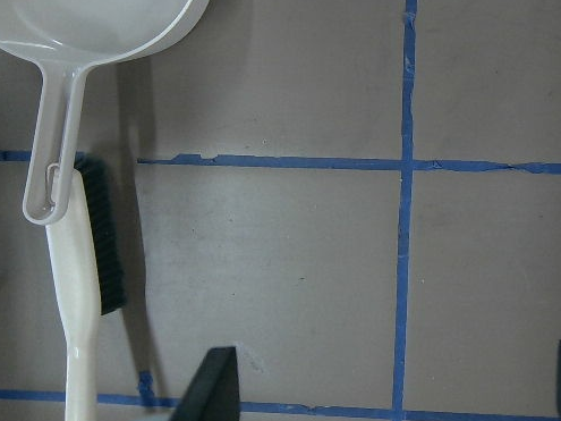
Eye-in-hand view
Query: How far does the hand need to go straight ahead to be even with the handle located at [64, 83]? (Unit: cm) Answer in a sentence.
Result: The axial distance from the jaws to the handle located at [64, 83] is 27.1 cm.
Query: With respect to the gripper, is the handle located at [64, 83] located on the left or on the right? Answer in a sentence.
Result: To bring the tool in line with the handle located at [64, 83], nudge it left.
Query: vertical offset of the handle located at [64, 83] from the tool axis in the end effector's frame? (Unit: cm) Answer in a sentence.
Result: The up/down move of the end effector in its own frame that lines it up with the handle located at [64, 83] is 9.4 cm up.
